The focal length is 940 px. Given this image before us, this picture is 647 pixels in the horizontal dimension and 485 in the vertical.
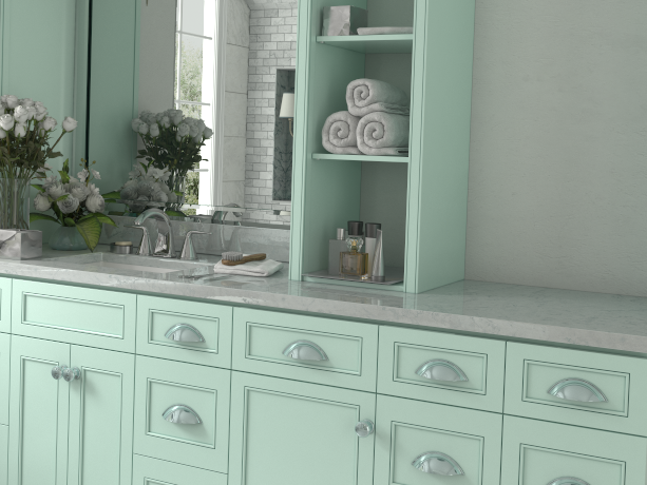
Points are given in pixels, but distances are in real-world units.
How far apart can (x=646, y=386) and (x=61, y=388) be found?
6.89 feet

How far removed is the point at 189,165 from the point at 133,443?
1.25m

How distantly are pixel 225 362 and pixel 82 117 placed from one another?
1.71 meters

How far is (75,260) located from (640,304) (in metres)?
2.23

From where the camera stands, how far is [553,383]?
103 inches

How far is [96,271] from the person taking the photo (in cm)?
343

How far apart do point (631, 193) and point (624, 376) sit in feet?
2.85

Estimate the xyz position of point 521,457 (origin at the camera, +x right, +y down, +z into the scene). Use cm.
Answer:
(57, 61, 268)

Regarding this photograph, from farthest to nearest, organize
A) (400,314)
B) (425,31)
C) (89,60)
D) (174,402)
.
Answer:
1. (89,60)
2. (174,402)
3. (425,31)
4. (400,314)

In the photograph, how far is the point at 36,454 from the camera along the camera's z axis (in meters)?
3.62

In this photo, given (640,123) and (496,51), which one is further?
(496,51)

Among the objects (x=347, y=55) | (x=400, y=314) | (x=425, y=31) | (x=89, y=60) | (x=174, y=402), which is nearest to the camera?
(x=400, y=314)

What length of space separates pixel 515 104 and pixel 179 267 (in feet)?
4.90

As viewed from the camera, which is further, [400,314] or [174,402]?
[174,402]

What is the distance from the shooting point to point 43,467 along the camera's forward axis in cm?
361

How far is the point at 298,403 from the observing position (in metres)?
3.04

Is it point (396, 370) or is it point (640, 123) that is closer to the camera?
point (396, 370)

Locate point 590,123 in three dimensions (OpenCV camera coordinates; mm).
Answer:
(937, -415, 3216)

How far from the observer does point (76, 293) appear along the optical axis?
3.46 m

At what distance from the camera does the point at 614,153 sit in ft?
10.4

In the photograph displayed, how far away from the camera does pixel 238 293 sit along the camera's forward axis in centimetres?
311

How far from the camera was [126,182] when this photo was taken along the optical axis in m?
4.25

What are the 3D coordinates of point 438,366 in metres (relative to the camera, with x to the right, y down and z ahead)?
(0.34, 0.36, 2.77)
